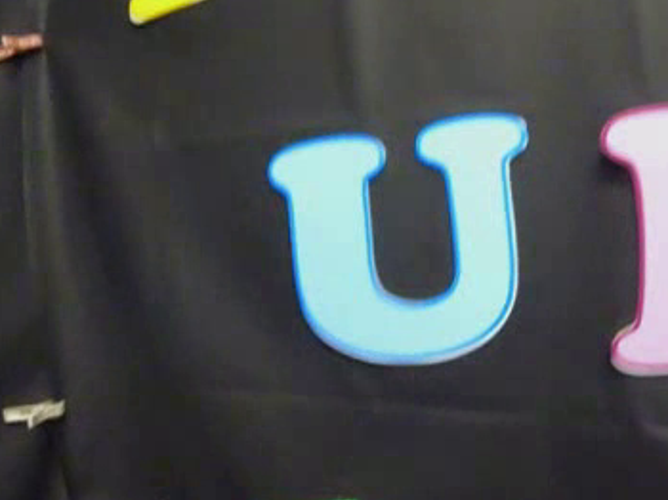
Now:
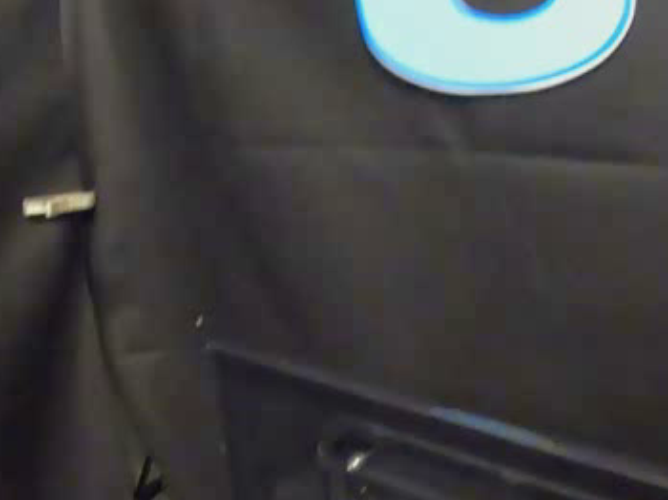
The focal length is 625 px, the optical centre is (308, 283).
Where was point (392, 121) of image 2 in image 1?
[322, 373]
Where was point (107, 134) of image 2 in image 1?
[74, 354]
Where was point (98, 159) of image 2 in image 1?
[67, 374]
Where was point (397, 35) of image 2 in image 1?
[329, 312]
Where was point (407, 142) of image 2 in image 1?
[335, 392]
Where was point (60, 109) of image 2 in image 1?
[31, 330]
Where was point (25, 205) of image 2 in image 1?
[5, 413]
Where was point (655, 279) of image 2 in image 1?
[528, 493]
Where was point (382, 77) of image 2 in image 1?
[315, 342]
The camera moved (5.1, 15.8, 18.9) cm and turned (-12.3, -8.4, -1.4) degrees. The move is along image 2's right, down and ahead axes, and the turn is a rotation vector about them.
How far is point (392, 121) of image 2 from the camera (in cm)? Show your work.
In image 1: (322, 373)
Lens distortion: too large to triangulate
Depth by eye ≈ 63.2 cm
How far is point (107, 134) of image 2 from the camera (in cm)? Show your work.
In image 1: (74, 354)
Lens distortion: too large to triangulate
Depth by eye ≈ 87.8 cm
